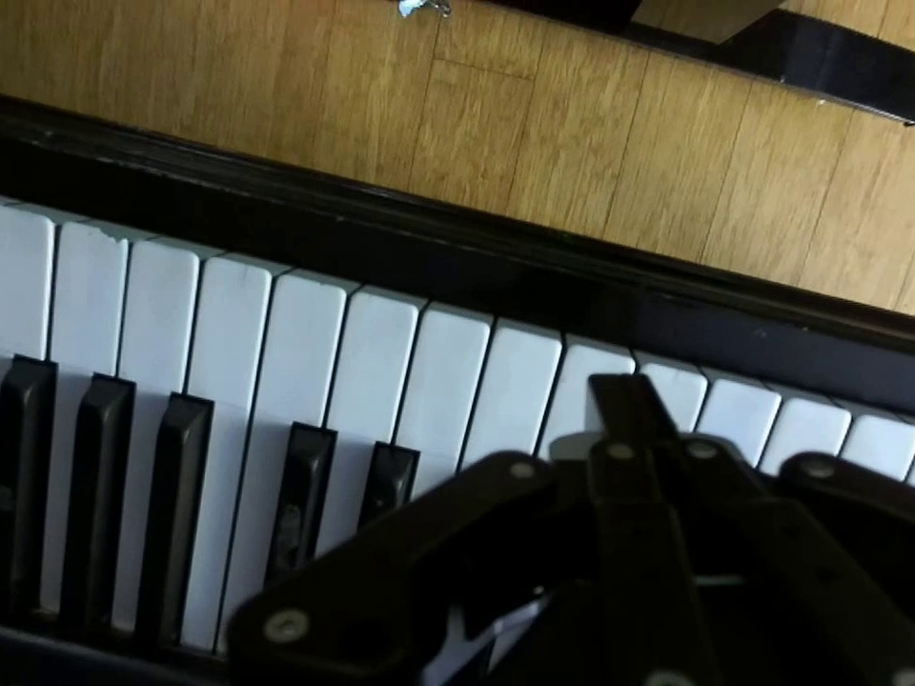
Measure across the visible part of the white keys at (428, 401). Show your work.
True span: about 2.2 cm
Opposite edges: (405, 396), (470, 411)
Span in the image = sqrt((470 - 405)^2 + (411 - 396)^2) = 67 px
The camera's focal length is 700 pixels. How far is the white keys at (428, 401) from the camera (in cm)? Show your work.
Distance from the camera = focal length * true span / span in the image = 700 * 2.2 / 67 = 23.0 cm
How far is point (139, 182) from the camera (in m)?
0.236
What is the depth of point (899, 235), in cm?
93.7
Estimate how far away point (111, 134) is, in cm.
26.0
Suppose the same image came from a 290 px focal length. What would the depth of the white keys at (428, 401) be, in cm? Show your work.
Distance from the camera = focal length * true span / span in the image = 290 * 2.2 / 67 = 9.5 cm
